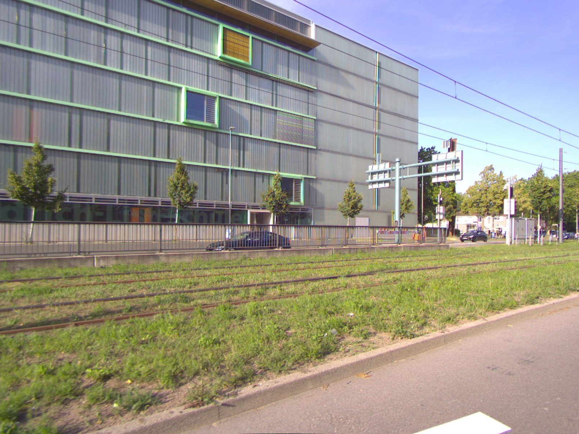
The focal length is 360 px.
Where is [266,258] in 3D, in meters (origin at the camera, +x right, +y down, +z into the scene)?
(-0.84, 1.47, 13.03)

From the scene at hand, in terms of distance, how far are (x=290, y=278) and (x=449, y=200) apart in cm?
5998

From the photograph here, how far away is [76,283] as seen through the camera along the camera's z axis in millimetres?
7435

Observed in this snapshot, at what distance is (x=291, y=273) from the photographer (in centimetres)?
950

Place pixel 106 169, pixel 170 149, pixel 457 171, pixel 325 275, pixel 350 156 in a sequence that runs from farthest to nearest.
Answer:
pixel 350 156, pixel 170 149, pixel 106 169, pixel 457 171, pixel 325 275

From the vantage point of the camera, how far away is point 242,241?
1423 cm

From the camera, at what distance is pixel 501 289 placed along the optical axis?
23.0 ft

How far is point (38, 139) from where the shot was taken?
1113 inches

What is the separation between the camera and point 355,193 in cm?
4172

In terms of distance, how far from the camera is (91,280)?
7.92 meters

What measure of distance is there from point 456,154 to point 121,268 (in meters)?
27.1

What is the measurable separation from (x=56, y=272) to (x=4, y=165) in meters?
24.2

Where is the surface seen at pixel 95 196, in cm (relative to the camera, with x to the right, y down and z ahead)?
(-1803, -187, 3287)

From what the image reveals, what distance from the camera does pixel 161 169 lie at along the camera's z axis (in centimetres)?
3401

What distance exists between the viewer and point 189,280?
803 cm

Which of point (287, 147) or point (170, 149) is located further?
point (287, 147)

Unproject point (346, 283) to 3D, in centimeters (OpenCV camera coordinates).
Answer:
(131, 147, 818)

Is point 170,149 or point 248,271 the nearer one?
point 248,271

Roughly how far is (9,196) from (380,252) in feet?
91.8

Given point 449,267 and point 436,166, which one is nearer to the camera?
point 449,267

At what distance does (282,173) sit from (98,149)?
19.0 metres

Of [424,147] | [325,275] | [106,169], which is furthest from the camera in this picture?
[424,147]

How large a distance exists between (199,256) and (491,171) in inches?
2264
